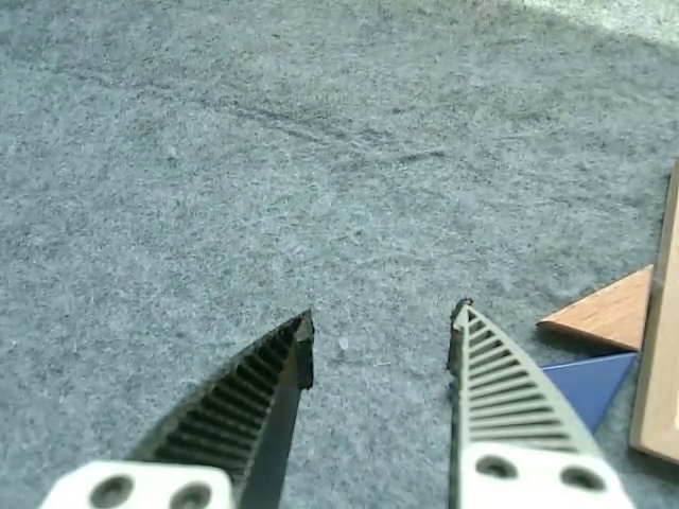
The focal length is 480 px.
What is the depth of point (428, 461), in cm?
16.7
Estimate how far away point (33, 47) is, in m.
0.271
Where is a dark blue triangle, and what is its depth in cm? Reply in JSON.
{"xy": [589, 383], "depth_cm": 16.7}
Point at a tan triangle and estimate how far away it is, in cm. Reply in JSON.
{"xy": [605, 312], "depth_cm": 17.5}
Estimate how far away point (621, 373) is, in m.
0.167
